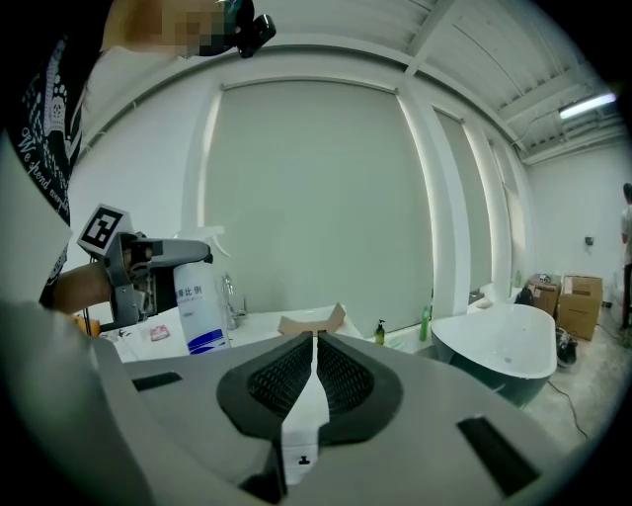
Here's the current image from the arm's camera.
Q: Could you check if the counter near (258, 323) is closer to the camera than 960 mm?
A: yes
Q: Can you estimate how far the bottle near (198, 308) is from the spot at pixel (297, 236)?
A: approx. 699 mm
Q: how much further is the spot at pixel (429, 304) than the bottle near (198, 308) from the cam
A: approx. 835 mm
Q: From where this photo was taken, how far away is the spot at pixel (297, 236)?
A: approx. 830 mm
